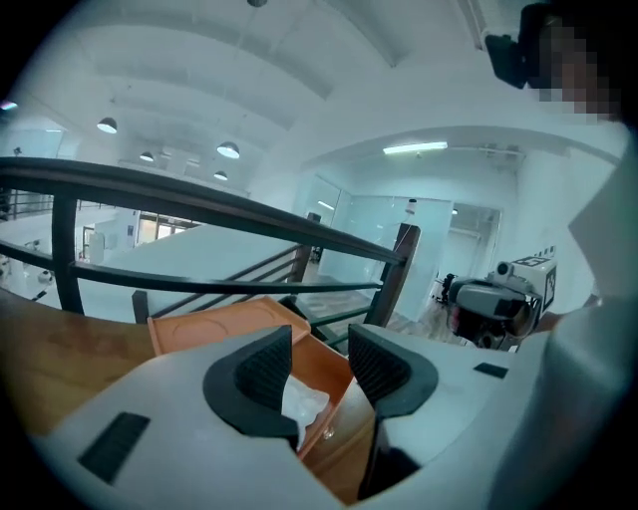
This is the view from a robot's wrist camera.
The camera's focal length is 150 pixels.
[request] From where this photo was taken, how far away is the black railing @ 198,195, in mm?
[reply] 267
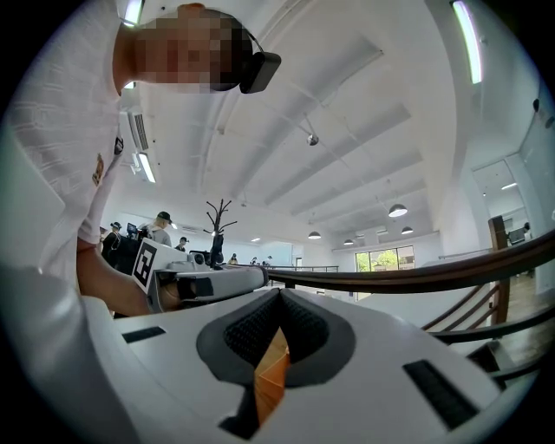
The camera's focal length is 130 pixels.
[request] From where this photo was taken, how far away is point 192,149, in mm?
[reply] 3018
